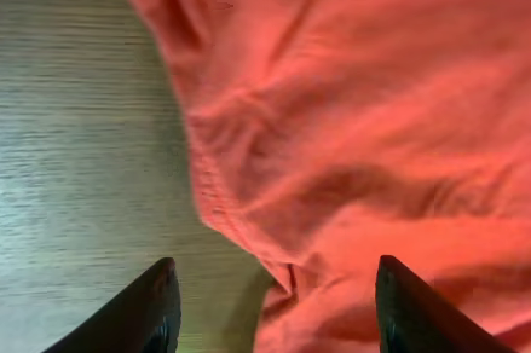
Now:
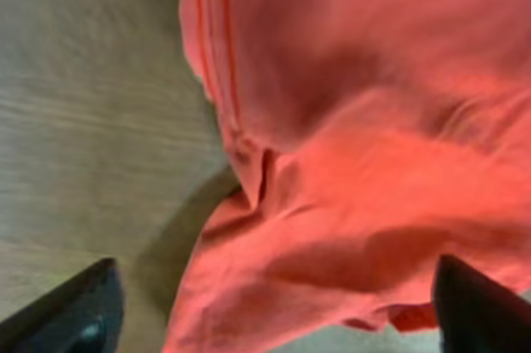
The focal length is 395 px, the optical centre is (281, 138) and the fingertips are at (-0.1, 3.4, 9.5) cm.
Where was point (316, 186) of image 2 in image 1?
[339, 265]
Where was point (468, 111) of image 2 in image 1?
[454, 187]
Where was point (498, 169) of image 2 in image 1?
[505, 222]
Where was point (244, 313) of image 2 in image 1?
out of view
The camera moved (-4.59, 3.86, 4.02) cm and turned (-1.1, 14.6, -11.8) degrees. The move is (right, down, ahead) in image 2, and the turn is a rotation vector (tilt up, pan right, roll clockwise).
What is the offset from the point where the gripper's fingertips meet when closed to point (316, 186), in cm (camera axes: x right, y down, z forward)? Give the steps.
In image 1: (339, 265)
Lens distortion: small
With the camera's turn undone = (339, 265) rotated by (1.1, -14.6, 11.8) degrees = (212, 256)
Shift in x = 212 - 316 = -104 px
Pixels from centre = 212 - 281 = -69 px
Depth = (focal length * move right - pixels from centre * move ahead) / shift = (395 * (-4.59) - (-69) * 4.02) / (-104) = (-1813.05 - (-277.38)) / (-104) = -1535.67 / (-104) = 14.8 cm
Right of the camera = (x - centre x) * depth / focal length = (316 - 281) * 14.8 / 395 = 1.3 cm
Down from the camera = (y - centre y) * depth / focal length = (186 - 138) * 14.8 / 395 = 1.8 cm
Offset = (right, down, depth) - fingertips = (1.3, 1.8, 14.8) - (-0.1, 3.4, 9.5) = (1.4, -1.6, 5.3) cm
Is that point where the fingertips would close? no
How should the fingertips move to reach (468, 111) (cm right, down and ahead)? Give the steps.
In image 1: (454, 187)
Lens distortion: small
With the camera's turn undone = (454, 187) rotated by (1.1, -14.6, 11.8) degrees = (333, 198)
Shift in x = 333 - 468 = -135 px
Pixels from centre = 333 - 281 = 52 px
Depth = (focal length * move right - pixels from centre * move ahead) / shift = (395 * (-4.59) - 52 * 4.02) / (-135) = (-1813.05 - 209.04) / (-135) = -2022.09 / (-135) = 15.0 cm
Right of the camera = (x - centre x) * depth / focal length = (468 - 281) * 15.0 / 395 = 7.1 cm
Down from the camera = (y - centre y) * depth / focal length = (111 - 138) * 15.0 / 395 = -1.0 cm
Offset = (right, down, depth) - fingertips = (7.1, -1.0, 15.0) - (-0.1, 3.4, 9.5) = (7.2, -4.4, 5.5) cm
Is that point where the fingertips would close? no
